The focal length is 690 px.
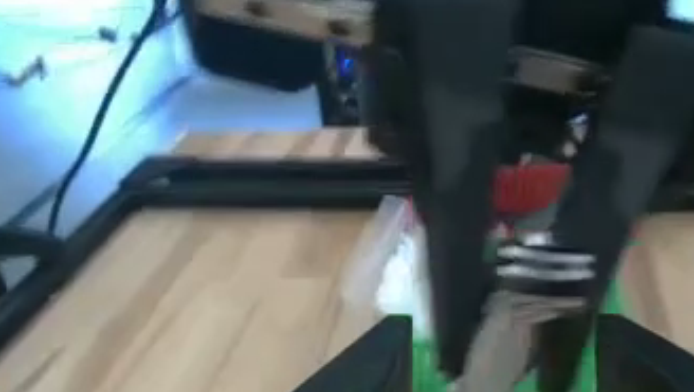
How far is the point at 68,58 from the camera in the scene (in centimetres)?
414.5

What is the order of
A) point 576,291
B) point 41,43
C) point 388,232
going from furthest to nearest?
point 41,43
point 388,232
point 576,291

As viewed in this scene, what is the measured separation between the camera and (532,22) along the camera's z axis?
0.156 metres

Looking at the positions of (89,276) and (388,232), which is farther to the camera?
(89,276)

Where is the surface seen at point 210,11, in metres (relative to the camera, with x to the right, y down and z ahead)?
(-0.032, -0.044, 0.175)

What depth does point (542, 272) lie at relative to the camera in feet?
0.408

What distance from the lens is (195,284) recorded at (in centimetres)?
58.6

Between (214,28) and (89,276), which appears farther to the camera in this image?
(89,276)

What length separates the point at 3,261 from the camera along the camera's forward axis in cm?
63.6

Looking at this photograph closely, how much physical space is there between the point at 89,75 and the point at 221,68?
4.028 meters

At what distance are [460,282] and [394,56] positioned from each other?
0.054m

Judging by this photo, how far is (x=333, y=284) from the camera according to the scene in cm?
55.9

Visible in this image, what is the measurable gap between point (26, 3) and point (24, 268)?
482.4cm

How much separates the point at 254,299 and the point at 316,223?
117 mm

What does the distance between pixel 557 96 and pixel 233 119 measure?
3.008 m

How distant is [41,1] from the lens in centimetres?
490.6

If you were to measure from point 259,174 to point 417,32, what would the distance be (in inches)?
22.99

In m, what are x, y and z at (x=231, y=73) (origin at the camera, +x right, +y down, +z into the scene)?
(-0.030, -0.033, 0.195)

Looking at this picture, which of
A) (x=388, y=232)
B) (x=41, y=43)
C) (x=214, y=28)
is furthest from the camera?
(x=41, y=43)

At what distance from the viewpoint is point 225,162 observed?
2.450 feet

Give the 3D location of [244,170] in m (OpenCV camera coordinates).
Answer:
(-0.102, -0.025, 0.728)

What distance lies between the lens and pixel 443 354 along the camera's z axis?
0.414 ft

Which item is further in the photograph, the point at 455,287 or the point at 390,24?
the point at 390,24
